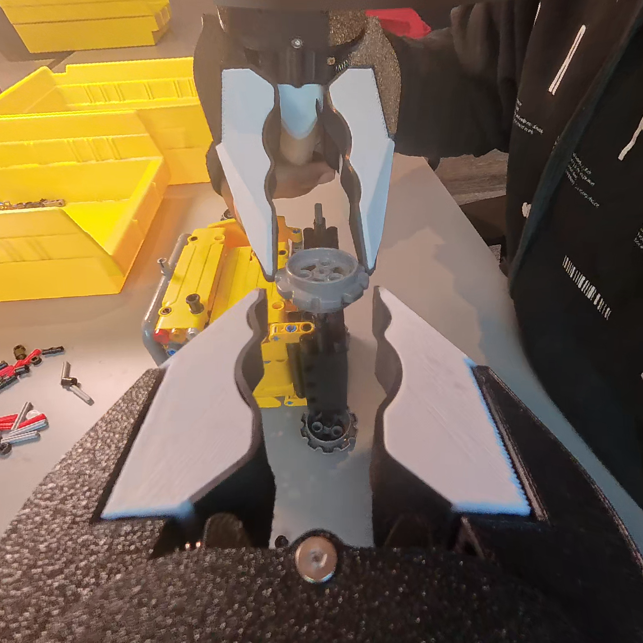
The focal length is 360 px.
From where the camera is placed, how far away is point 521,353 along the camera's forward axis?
0.968ft

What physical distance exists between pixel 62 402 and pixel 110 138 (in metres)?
0.32

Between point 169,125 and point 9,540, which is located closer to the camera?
point 9,540

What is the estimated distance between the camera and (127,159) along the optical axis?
0.46 m

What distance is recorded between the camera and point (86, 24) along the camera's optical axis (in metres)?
0.78

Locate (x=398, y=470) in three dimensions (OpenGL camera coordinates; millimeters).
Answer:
(15, -29, -69)

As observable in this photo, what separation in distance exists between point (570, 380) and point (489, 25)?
303 millimetres

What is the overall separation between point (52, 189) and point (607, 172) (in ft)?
1.90

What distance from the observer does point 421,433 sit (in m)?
0.08

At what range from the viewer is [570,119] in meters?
0.22

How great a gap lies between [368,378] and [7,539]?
0.793ft

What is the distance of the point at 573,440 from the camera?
24.3 centimetres

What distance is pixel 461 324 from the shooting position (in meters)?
0.32

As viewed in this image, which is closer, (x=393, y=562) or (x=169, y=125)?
(x=393, y=562)

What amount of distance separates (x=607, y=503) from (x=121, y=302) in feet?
1.28

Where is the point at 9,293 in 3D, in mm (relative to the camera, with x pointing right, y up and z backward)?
(-302, 26, -357)

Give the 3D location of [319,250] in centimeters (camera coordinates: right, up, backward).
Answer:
(-0.1, 3.1, -16.0)

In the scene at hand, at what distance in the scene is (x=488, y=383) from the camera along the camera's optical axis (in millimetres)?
88

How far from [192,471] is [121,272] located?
0.32 metres

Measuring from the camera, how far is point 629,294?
20.4 centimetres
